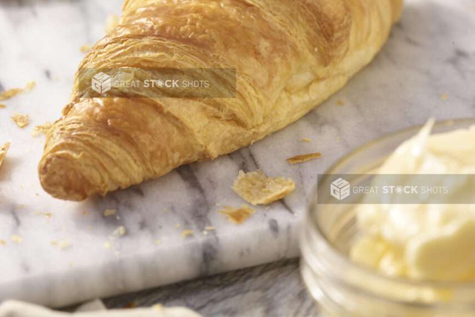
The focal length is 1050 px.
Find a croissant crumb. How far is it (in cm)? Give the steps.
Position in the image: (262, 187)
Opposite edges: (232, 186), (294, 188)
Apparent size = sqrt((294 - 232)^2 + (188 - 186)^2) = 62 px
Actual size: about 1.9 cm
Depth = focal length * actual size / apparent size = 1050 * 1.9 / 62 = 32.2 cm
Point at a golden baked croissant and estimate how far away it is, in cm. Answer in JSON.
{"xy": [222, 25], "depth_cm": 33.3}
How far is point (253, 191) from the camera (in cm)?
32.1
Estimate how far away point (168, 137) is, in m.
0.322
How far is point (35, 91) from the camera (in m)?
0.369
